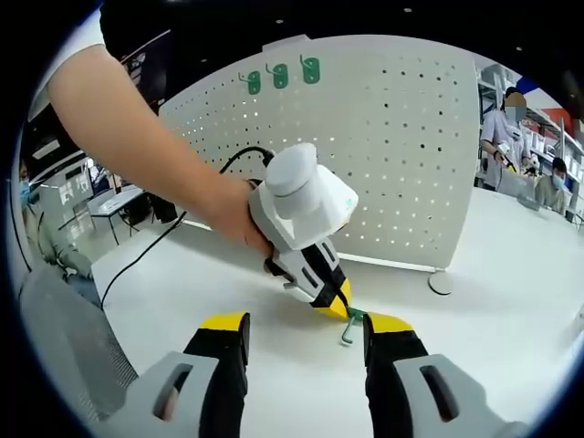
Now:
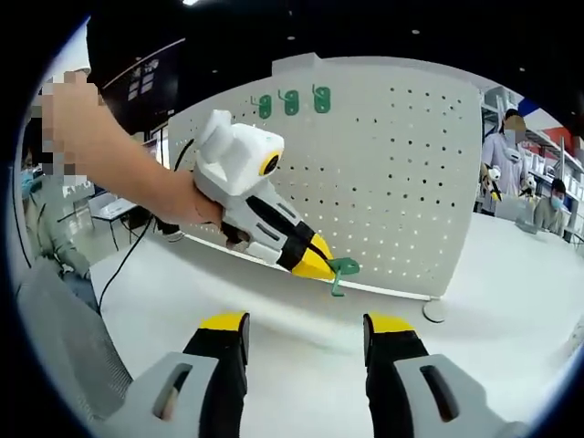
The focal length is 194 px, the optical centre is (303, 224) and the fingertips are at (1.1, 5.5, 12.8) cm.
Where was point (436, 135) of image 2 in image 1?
[432, 100]
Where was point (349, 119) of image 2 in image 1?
[341, 88]
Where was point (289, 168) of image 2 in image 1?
[282, 139]
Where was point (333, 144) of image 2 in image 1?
[325, 113]
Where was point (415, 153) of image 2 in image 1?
[411, 118]
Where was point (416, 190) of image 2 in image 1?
[414, 155]
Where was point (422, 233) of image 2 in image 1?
[424, 200]
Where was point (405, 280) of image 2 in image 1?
[409, 250]
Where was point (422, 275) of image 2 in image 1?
[426, 245]
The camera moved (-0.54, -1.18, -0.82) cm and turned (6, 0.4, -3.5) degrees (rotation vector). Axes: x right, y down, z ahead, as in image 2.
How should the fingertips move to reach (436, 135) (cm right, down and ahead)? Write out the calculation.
In image 1: (432, 100)
Lens distortion: too large to triangulate
Estimated depth ≈ 19.9 cm
Right of the camera ≈ 18.4 cm
Down from the camera ≈ -12.3 cm
Offset = (right, down, depth) - fingertips = (18.4, -12.3, 19.9) - (1.1, 5.5, 12.8) = (17.3, -17.8, 7.1) cm
Between the fingers? no
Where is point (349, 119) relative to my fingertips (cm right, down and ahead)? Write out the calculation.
In image 1: (341, 88)
Lens distortion: too large to triangulate
Estimated depth ≈ 24.3 cm
Right of the camera ≈ 6.7 cm
Down from the camera ≈ -15.0 cm
Offset = (right, down, depth) - fingertips = (6.7, -15.0, 24.3) - (1.1, 5.5, 12.8) = (5.6, -20.5, 11.5) cm
Between the fingers? no
